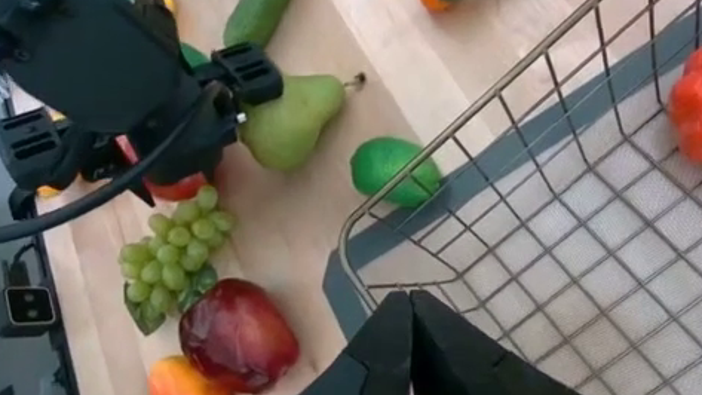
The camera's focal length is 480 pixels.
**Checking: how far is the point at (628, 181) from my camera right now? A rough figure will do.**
Estimated at 30 cm.

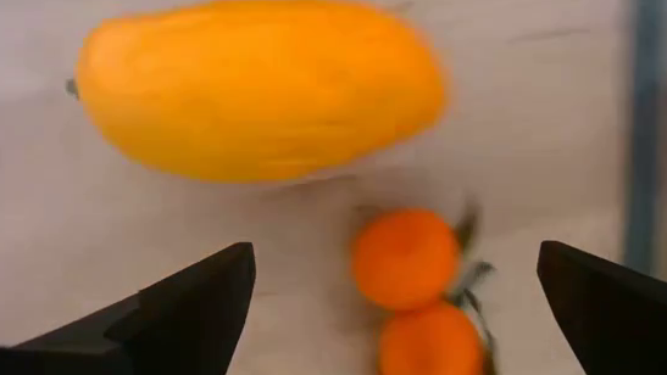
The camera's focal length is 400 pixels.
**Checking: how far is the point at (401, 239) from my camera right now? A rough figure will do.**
Estimated at 15 cm.

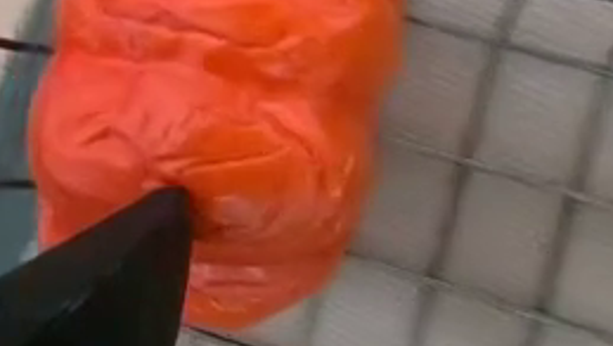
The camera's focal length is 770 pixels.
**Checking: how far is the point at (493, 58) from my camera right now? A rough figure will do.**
Estimated at 17 cm.

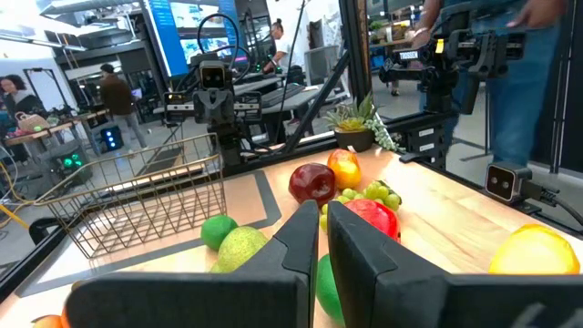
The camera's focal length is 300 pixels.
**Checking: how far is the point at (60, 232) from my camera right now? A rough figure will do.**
Estimated at 58 cm.

